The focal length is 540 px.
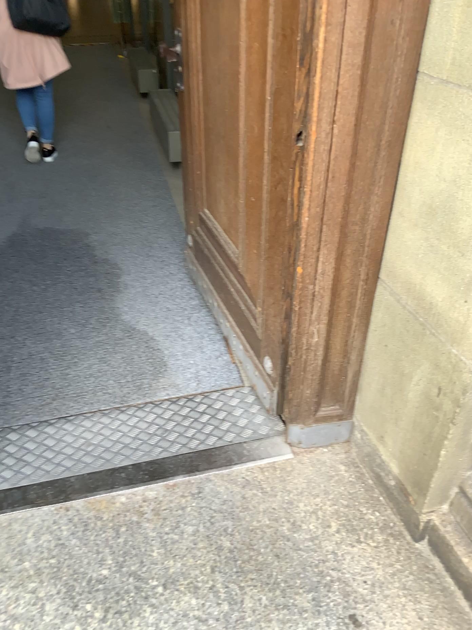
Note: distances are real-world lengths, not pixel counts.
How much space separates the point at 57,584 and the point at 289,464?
2.43ft

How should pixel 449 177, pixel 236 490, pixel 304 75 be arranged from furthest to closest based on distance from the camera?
pixel 236 490
pixel 304 75
pixel 449 177

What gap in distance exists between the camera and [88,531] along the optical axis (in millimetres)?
1517

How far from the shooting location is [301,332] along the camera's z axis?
1495mm

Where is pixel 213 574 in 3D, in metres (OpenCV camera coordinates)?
(-0.06, 0.68, 1.42)

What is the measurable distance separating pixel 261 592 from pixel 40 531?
2.10ft

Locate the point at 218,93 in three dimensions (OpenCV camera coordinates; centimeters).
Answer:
(-6, -71, 173)

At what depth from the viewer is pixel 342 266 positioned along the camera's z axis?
141 centimetres

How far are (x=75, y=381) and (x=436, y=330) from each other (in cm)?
141

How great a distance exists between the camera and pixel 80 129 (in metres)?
4.77

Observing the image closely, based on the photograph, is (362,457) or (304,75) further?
(362,457)

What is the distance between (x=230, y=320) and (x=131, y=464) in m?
0.66

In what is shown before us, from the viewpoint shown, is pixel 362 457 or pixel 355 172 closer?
pixel 355 172

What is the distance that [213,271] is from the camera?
7.12 feet

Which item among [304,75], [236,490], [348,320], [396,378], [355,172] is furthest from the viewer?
[236,490]

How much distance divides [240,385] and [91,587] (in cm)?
89

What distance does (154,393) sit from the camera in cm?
204

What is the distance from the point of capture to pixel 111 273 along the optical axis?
9.08 ft

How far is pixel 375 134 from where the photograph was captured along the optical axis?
1204 millimetres

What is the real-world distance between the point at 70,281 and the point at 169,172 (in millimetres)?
1450

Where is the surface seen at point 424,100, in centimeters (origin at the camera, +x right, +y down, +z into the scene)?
(39, -44, 111)

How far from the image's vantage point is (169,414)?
194 cm

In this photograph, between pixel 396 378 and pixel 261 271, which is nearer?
pixel 396 378
